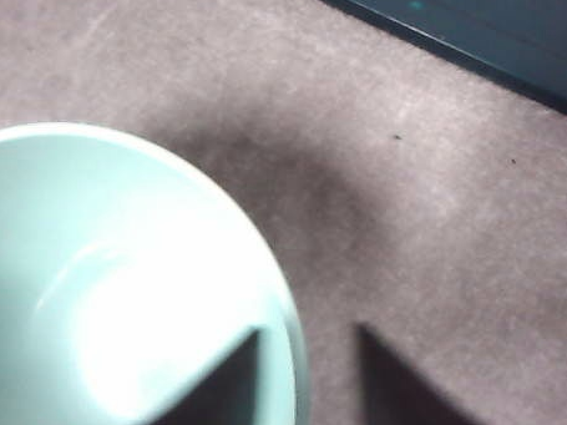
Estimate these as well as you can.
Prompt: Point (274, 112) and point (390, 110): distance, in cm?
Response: 3.6 cm

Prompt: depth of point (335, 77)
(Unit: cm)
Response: 17.5 cm

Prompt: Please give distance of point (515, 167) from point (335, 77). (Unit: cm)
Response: 6.0 cm

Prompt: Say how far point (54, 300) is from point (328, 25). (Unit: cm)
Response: 11.8 cm

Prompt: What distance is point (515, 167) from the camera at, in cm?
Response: 16.1 cm

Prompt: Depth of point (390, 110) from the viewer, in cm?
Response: 17.0 cm

